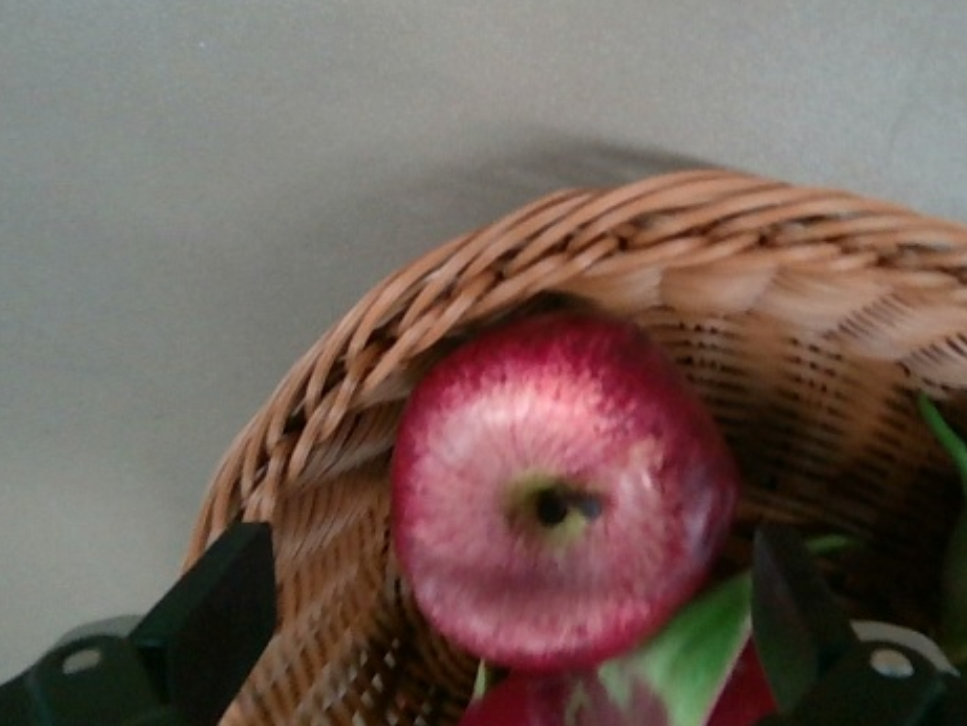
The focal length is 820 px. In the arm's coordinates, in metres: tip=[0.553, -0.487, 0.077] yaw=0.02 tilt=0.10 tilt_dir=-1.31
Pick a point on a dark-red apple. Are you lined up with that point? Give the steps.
Dark-red apple: at (559, 489)
Spot straight below the gripper: (513, 572)
Offset right in the picture: about 0.009 m
Offset up in the picture: about 0.021 m
Picture right, in the arm's axes = (cos(yaw), sin(yaw)) = (cos(0.02), sin(0.02)) = (1.000, 0.020)
Picture up, in the arm's axes = (-sin(yaw), cos(yaw)) = (-0.020, 1.000)
Move = offset right * picture right + offset up * picture up = 0.009 * (1.000, 0.020) + 0.021 * (-0.020, 1.000) = (0.009, 0.021) m
Goal = tip + move = (0.553, -0.487) + (0.009, 0.021) = (0.562, -0.466) m
Length of the move = sqrt(0.009^2 + 0.021^2) = 0.023 m
Lined up (within 0.02 m)? 0.023 >= 0.02, so no
